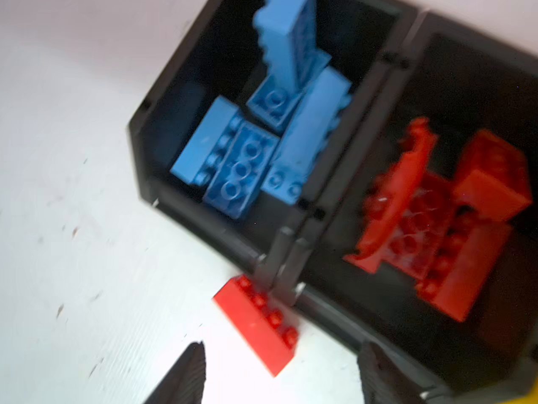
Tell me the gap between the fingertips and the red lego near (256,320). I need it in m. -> 0.110
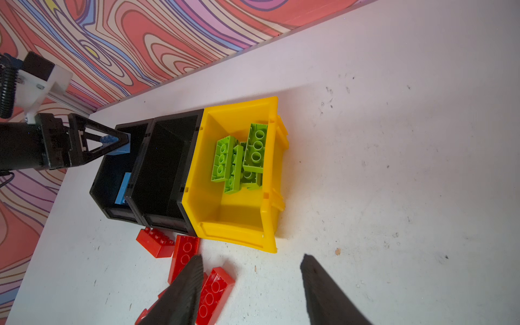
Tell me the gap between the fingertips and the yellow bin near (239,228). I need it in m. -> 0.147
